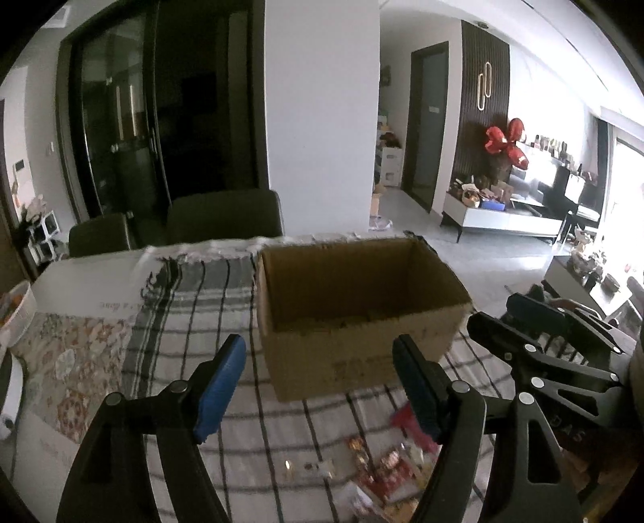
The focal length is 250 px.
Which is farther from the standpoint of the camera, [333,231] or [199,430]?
[333,231]

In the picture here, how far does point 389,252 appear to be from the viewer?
345mm

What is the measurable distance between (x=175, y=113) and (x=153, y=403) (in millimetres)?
1620

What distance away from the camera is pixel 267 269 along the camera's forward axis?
12.86 inches

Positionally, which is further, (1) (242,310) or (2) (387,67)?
(2) (387,67)

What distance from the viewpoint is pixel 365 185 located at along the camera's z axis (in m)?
1.35

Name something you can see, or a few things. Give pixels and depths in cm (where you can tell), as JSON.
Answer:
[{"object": "open cardboard box", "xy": [346, 362], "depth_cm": 24.5}, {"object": "floral mat", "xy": [69, 362]}, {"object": "checked cloth", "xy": [193, 330], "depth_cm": 38.7}]

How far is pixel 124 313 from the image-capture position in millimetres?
405

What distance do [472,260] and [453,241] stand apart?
33.0cm

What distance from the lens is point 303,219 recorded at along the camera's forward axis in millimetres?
1436

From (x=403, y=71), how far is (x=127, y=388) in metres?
4.02

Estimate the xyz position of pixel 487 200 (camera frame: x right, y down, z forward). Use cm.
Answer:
(155.8, -68.0, 183.2)

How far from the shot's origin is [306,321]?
1.301 feet

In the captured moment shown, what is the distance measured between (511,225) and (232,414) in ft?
9.31

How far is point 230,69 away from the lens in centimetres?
97.7

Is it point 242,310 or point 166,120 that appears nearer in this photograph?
point 242,310

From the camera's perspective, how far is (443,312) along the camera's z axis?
0.737 ft

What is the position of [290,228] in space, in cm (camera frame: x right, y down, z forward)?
(-17.5, -26.8, 146.0)
